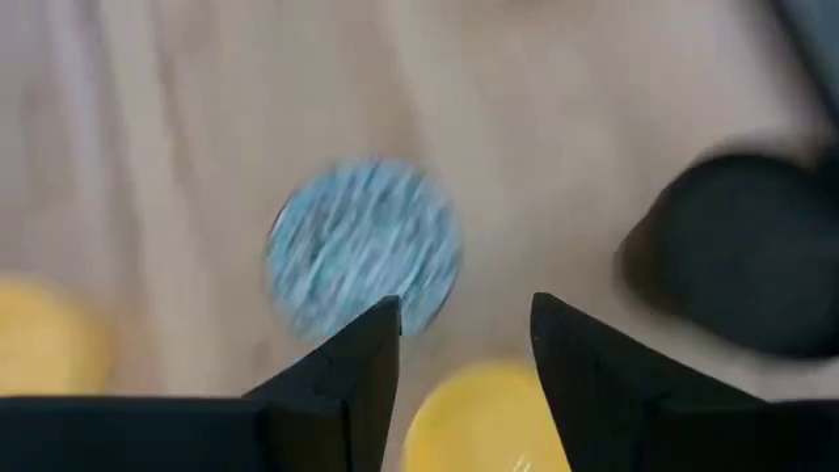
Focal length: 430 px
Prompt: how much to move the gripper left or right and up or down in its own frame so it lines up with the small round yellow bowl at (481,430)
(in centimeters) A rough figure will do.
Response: right by 3 cm; down by 16 cm

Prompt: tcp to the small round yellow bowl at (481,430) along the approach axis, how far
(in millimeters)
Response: ~116 mm

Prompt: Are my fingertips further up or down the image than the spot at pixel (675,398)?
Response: up

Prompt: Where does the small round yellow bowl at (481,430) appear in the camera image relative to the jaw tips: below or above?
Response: below

